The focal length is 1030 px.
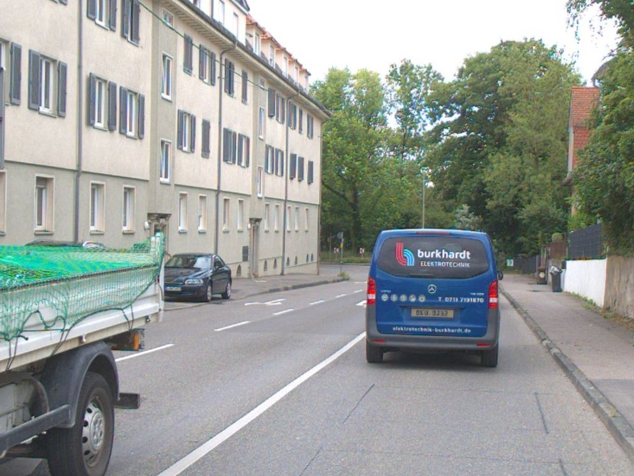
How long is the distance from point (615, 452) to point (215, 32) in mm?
35168

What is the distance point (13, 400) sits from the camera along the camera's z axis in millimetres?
6091

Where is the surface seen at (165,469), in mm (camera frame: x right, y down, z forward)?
(-1059, 1536, 7165)

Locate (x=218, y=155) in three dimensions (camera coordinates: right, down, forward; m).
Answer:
(-4.28, -3.40, 44.71)

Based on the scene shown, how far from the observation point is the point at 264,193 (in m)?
54.8

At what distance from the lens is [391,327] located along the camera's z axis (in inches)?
535

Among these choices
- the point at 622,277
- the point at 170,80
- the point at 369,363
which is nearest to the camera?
the point at 369,363

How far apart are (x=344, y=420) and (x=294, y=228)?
184ft

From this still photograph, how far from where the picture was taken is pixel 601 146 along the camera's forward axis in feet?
84.7

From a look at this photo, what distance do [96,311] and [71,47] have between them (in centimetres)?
2333

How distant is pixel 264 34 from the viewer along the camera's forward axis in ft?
183

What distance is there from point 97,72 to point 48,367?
25.1 metres

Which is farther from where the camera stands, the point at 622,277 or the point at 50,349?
the point at 622,277

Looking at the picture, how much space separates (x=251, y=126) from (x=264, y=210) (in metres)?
4.54

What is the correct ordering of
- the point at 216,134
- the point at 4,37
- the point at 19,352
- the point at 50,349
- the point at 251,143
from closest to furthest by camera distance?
the point at 19,352 < the point at 50,349 < the point at 4,37 < the point at 216,134 < the point at 251,143

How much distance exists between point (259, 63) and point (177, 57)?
11.8 meters

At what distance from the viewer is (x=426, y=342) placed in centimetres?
1350

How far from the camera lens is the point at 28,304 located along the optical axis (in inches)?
214

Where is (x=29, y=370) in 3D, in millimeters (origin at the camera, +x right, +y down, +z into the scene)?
(-1675, 734, 5982)

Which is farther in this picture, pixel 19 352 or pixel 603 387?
pixel 603 387

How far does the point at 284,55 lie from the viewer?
204 feet

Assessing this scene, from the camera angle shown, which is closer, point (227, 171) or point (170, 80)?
point (170, 80)

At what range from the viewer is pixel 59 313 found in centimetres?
585
